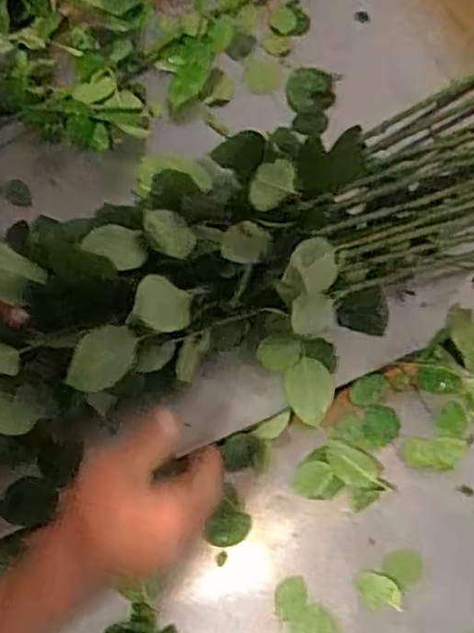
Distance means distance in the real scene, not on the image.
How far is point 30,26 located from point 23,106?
0.09 meters

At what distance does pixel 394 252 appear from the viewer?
2.158 feet

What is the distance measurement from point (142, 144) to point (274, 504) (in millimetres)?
373

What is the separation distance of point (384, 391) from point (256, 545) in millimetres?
190

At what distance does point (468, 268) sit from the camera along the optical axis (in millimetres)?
691

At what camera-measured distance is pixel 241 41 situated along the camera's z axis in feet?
2.32

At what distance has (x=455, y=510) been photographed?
0.62 meters

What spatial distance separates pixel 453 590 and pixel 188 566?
0.24m

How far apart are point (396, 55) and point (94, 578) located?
2.086 ft

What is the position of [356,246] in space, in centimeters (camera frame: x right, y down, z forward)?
(10.7, -6.1, 62.5)

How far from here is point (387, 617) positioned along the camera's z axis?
57.0 cm

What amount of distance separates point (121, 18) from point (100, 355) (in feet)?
1.32

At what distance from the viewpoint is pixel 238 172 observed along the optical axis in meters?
0.64

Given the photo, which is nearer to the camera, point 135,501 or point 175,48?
point 135,501

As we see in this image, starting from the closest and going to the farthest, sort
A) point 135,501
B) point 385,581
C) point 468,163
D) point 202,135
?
point 135,501 → point 385,581 → point 202,135 → point 468,163

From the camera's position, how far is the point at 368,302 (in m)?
0.64

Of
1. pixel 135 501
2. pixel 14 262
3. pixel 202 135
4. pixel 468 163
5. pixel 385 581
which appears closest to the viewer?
pixel 135 501

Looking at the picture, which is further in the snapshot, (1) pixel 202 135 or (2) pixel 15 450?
(1) pixel 202 135

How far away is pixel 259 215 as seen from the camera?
1.831 ft

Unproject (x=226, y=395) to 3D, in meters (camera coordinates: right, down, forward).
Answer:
(-0.010, 0.074, 0.604)

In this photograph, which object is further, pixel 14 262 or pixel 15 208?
pixel 15 208

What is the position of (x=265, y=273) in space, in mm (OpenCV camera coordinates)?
(22, -33, 550)

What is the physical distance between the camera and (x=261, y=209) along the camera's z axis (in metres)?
0.56
